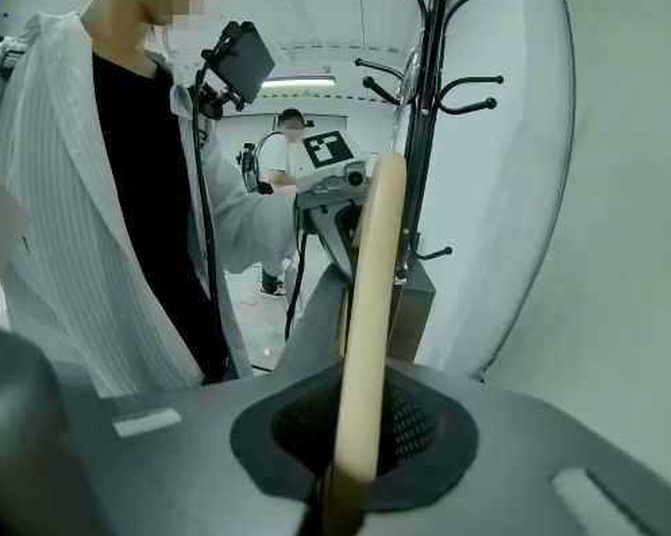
Which is further off, the spot at (405, 320) or the spot at (528, 386)?
spot at (405, 320)

Which is further off, the spot at (484, 373) or the spot at (270, 97)?
spot at (270, 97)

Which is further off, the spot at (239, 147) or the spot at (447, 312)?
spot at (239, 147)

Depth of the spot at (228, 115) from the viewer? (Unit: millimetres) Just the number.
4293

